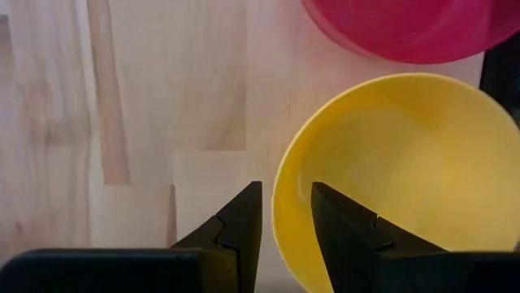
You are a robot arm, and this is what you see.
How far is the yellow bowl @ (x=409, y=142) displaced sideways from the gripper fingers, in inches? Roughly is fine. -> 3 in right, roughly.
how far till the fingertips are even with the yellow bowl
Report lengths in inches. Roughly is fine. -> 2 in forward.
